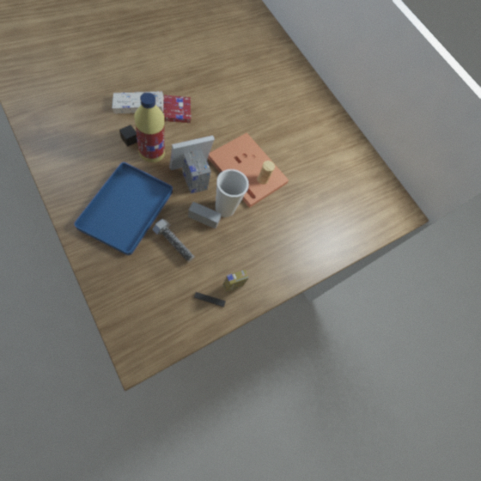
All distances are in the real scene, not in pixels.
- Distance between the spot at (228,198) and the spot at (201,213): 82 mm
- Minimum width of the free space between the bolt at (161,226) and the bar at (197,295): 63 mm
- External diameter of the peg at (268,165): 27 mm
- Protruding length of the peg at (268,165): 59 mm
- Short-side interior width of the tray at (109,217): 128 mm
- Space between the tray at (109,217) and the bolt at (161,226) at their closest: 12 mm
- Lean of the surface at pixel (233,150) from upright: 90°
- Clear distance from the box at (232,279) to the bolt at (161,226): 81 mm
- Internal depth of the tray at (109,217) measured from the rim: 14 mm
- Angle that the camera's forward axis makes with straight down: 25°
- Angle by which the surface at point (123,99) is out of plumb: 80°
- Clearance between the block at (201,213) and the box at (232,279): 126 mm
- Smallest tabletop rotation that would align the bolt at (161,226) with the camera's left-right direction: 46°
